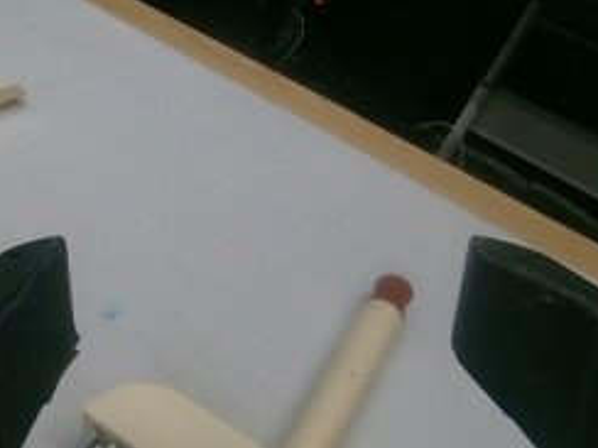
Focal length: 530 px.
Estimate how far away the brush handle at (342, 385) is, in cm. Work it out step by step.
Physical span ≈ 1.8 cm
Opposite edges: (325, 376), (361, 396)
Apparent span = √((361 - 325)² + (396 - 376)²) = 41 px
Distance from the camera = focal length × physical span / apparent span = 530 × 1.8 / 41 = 23.3 cm
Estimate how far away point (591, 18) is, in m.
0.891
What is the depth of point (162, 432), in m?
0.203
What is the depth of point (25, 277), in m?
0.081
